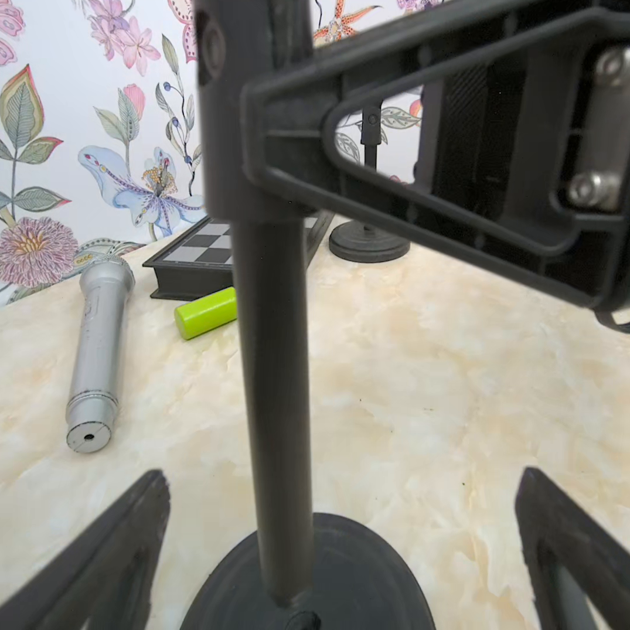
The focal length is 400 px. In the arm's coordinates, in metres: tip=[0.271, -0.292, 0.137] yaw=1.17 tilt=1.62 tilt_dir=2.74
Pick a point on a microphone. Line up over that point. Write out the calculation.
Microphone: pixel (96, 346)
Spot straight below the gripper: (345, 492)
Error right in the picture ~ -0.200 m
Error up in the picture ~ 0.196 m
Picture right, in the arm's axes = (cos(yaw), sin(yaw)) = (cos(1.17), sin(1.17)) = (0.390, 0.921)
Picture up, in the arm's axes = (-sin(yaw), cos(yaw)) = (-0.921, 0.390)
Move = error right * picture right + error up * picture up = -0.200 * (0.390, 0.921) + 0.196 * (-0.921, 0.390) = (-0.259, -0.108) m
Goal = tip + move = (0.271, -0.292) + (-0.259, -0.108) = (0.012, -0.400) m
Distance to move = sqrt((-0.259)**2 + (-0.108)**2) = 0.281 m
Already lined up (within 0.02 m)? 0.281 >= 0.02, so no
